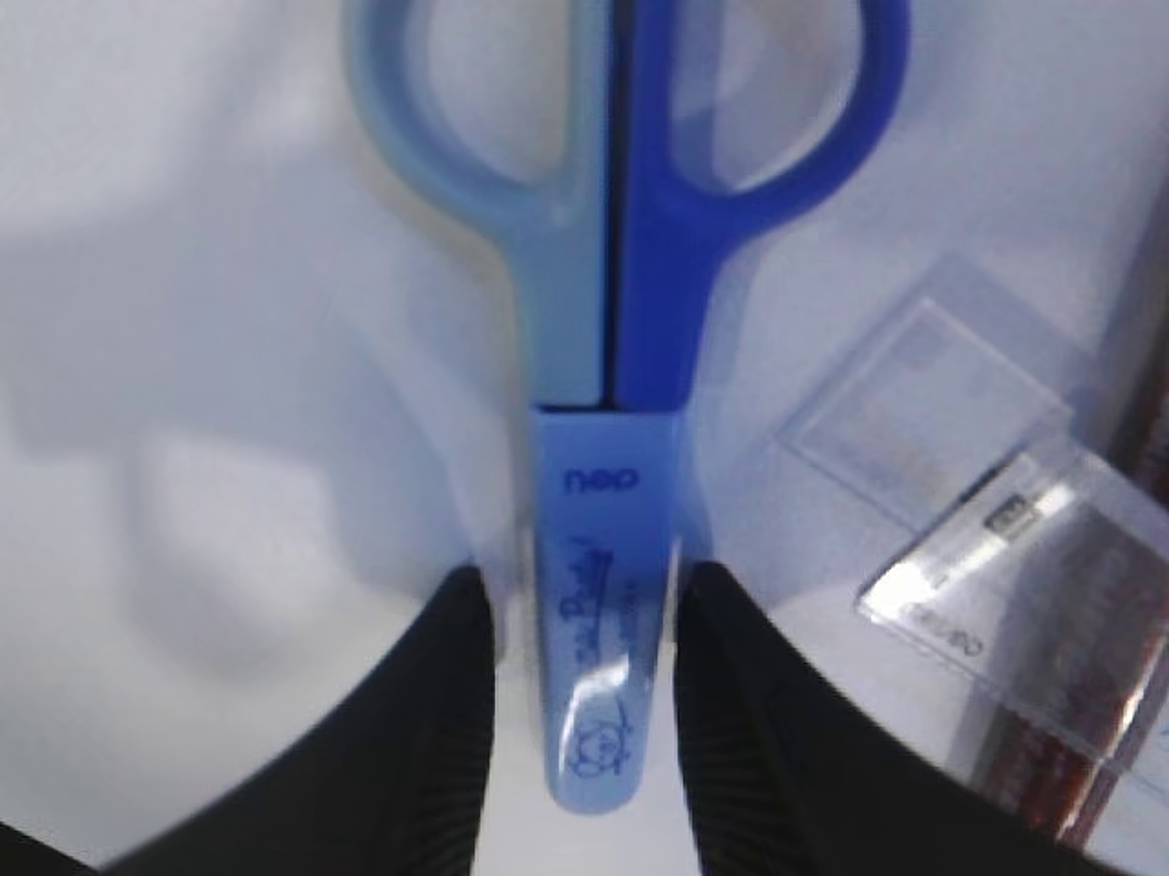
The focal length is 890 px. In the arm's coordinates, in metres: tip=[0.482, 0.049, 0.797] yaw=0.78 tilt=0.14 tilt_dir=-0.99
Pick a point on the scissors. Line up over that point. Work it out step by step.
Scissors: pixel (614, 329)
Going straight down, the gripper lands at: (579, 593)
Error right in the picture ≈ 0.004 m
Error up in the picture ≈ 0.041 m
Picture right, in the arm's axes = (cos(yaw), sin(yaw)) = (cos(0.78), sin(0.78)) = (0.711, 0.703)
Picture up, in the arm's axes = (-sin(yaw), cos(yaw)) = (-0.703, 0.711)
Move = error right × picture right + error up × picture up = 0.004 × (0.711, 0.703) + 0.041 × (-0.703, 0.711) = (-0.026, 0.032) m
New position = tip + move = (0.482, 0.049) + (-0.026, 0.032) = (0.456, 0.081) m
Distance to move = √((-0.026)² + 0.032²) = 0.041 m
Lined up before moving (within 0.02 m)? 0.041 ≥ 0.02, so no
